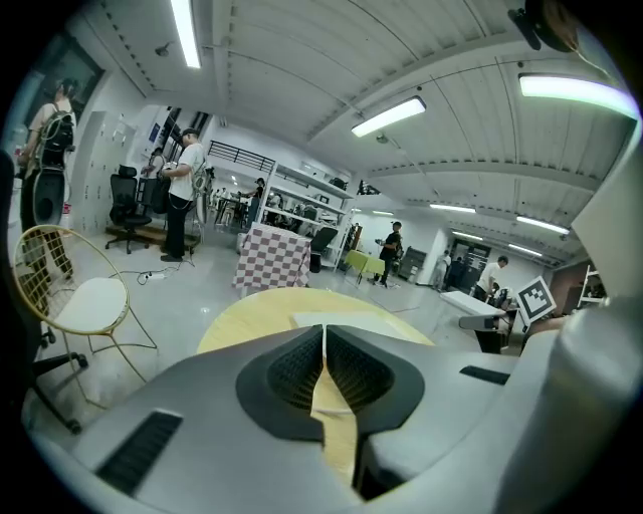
Distance of the bag seen at 346,317 relative to pixel 411,182 in cm? No need to be exact.
Approximately 445 cm
Which one is deeper in the image, pixel 407,190 or the bag seen at 346,317?
Pixel 407,190
Let me know whether pixel 448,179 is farther from the camera than 200 cm.
Yes
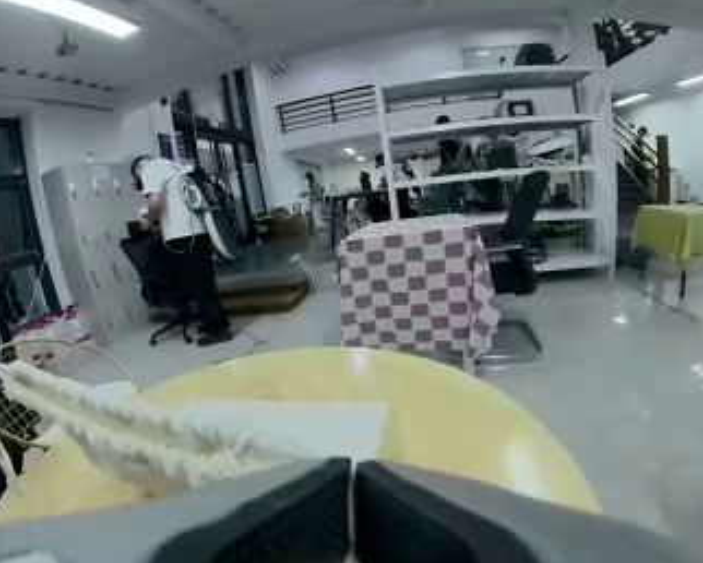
Distance of pixel 112,315 relative to pixel 134,365 in cm? No need to be exact.
Approximately 110 cm
Which one is deeper in the image, pixel 134,365 or pixel 267,44?
Pixel 267,44
Let me know whether pixel 112,315 is farther from the camera than 200 cm.
Yes
